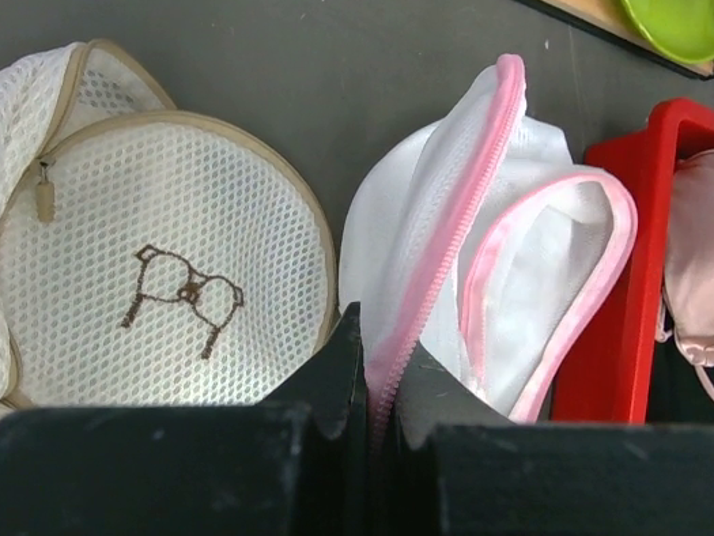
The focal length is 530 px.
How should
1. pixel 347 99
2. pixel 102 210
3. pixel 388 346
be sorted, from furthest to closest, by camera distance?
1. pixel 347 99
2. pixel 102 210
3. pixel 388 346

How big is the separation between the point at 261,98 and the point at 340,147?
5.2 centimetres

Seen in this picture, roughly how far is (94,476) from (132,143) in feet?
0.750

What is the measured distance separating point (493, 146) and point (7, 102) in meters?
0.172

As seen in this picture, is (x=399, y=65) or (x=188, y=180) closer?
(x=188, y=180)

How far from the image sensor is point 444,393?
0.279 feet

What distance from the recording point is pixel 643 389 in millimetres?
302

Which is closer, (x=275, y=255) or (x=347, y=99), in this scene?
(x=275, y=255)

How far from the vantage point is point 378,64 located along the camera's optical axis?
12.37 inches

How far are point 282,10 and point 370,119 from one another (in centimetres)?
7.7

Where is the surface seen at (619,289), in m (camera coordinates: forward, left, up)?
(0.326, -0.164, -0.013)

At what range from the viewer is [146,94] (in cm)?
24.8

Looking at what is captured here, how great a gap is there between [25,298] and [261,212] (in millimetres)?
108

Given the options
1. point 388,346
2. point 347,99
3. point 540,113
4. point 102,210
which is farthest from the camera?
point 540,113

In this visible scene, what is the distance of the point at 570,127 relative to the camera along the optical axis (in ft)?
1.241

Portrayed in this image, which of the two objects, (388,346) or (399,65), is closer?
(388,346)

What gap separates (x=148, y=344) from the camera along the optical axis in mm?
242

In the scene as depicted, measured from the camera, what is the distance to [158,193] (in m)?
0.241

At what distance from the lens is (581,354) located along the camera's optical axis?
35.5 cm

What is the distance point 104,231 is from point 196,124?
2.54 inches

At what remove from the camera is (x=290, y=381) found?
0.300ft

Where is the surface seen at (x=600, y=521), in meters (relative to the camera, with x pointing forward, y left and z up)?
(0.030, -0.014, -0.014)

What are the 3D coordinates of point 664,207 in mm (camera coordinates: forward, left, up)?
(305, -182, 36)
